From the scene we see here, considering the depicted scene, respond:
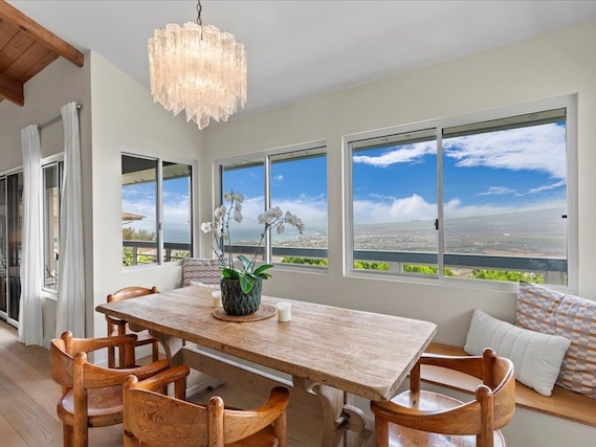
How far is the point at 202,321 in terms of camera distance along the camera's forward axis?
1757mm

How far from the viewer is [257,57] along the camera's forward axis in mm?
2816

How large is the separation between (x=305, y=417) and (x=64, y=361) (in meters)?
1.21

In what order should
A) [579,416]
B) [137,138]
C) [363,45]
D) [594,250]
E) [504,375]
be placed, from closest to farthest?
1. [504,375]
2. [579,416]
3. [594,250]
4. [363,45]
5. [137,138]

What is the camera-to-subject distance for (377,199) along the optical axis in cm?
300

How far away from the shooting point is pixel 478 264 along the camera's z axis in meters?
2.52

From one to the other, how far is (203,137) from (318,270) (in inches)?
89.2

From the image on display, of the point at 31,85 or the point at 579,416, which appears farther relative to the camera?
the point at 31,85

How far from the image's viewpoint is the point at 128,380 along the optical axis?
1083 millimetres

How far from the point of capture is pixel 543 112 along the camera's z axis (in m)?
2.28

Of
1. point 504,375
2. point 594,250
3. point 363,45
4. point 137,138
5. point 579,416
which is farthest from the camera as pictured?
point 137,138

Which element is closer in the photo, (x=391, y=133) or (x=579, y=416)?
(x=579, y=416)

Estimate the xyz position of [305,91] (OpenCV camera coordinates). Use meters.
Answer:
(0.07, -1.27, 3.15)

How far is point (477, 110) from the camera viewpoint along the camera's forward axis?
2436 mm

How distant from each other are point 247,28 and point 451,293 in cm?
257

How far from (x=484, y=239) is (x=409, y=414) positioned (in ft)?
6.01

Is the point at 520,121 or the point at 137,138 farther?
the point at 137,138

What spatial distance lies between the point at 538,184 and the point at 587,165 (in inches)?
10.9

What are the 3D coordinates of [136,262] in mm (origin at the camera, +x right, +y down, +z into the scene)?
(-1756, 421, 3520)

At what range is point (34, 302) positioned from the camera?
363 centimetres

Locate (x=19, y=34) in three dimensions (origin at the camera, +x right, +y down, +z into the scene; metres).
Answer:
(-2.77, -1.88, 3.19)

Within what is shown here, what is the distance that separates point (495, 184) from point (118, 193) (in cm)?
333

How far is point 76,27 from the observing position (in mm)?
2753
